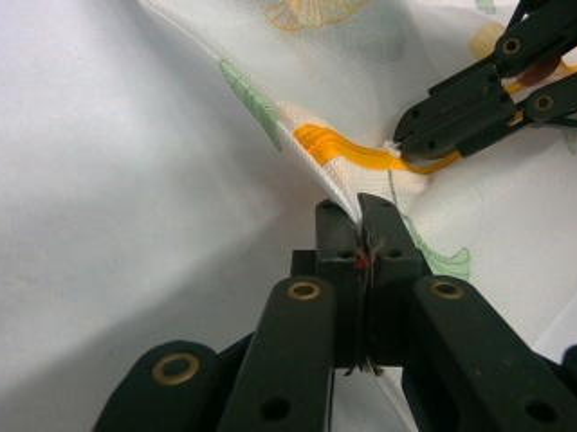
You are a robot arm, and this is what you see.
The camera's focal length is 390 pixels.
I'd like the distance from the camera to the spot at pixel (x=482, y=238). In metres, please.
0.164 m

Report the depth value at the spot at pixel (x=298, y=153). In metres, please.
0.109 m

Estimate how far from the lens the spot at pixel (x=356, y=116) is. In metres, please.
0.158 m

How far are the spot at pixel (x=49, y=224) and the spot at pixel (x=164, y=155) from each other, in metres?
0.035 m

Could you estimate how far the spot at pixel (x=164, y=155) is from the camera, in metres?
0.118 m

